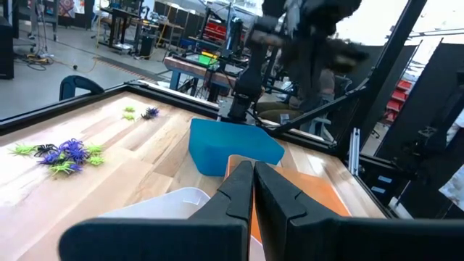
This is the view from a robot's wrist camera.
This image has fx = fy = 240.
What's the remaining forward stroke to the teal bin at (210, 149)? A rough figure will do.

29 cm ahead.

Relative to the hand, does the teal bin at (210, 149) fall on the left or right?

For the teal bin at (210, 149), it's left.

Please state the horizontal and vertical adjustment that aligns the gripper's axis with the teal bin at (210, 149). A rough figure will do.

Go 5 cm left and 12 cm down.

